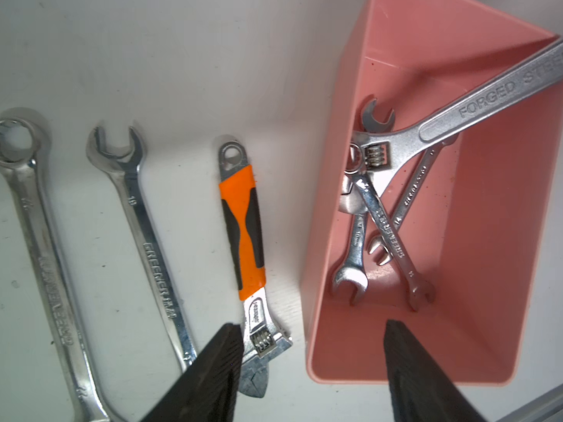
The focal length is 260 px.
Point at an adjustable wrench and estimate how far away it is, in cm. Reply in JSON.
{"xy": [267, 340], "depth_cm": 21.9}
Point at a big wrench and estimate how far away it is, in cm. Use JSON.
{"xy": [19, 165], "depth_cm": 18.4}
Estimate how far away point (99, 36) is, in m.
0.191
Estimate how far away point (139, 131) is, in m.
0.200
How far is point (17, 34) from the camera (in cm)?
18.1
